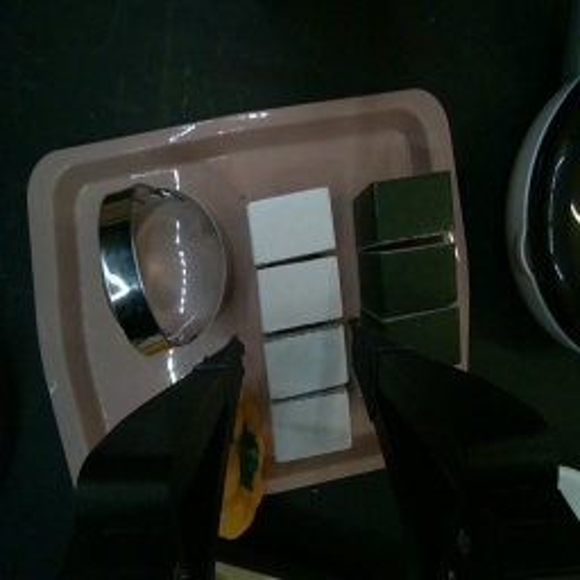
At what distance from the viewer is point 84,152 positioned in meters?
0.199

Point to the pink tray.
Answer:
[69,205]

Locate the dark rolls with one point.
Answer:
[411,250]

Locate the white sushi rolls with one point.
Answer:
[302,302]

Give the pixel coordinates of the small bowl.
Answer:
(164,268)
